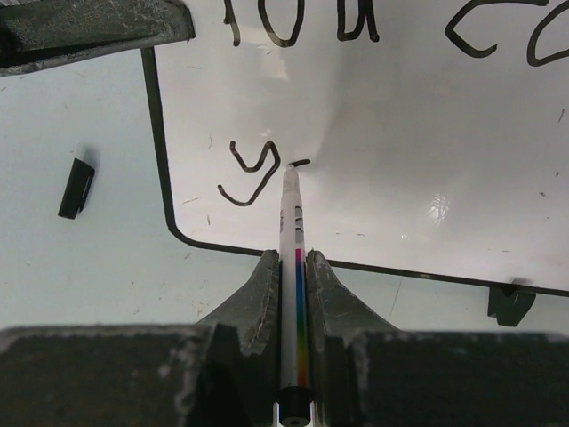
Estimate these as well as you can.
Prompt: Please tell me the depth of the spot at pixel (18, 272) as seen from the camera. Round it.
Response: 27 cm, roughly.

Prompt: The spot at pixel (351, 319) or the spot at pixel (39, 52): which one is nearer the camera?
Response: Looks like the spot at pixel (351, 319).

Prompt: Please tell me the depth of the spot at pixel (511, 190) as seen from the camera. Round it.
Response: Maybe 20 cm.

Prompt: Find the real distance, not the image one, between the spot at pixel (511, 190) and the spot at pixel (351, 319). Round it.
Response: It comes to 16 cm.

